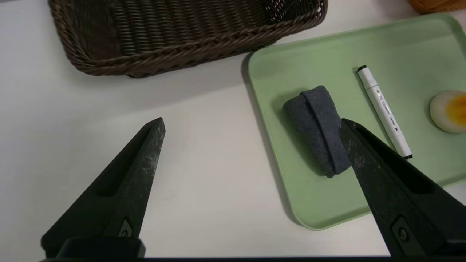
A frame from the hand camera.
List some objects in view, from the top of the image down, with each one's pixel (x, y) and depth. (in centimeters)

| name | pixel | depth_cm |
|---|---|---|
| brown wicker basket | [137, 38] | 34.4 |
| green tray | [413, 60] | 38.6 |
| white marker pen | [372, 89] | 35.1 |
| halved boiled egg | [447, 108] | 34.5 |
| orange brown object | [456, 110] | 34.0 |
| dark gray folded cloth | [313, 114] | 30.7 |

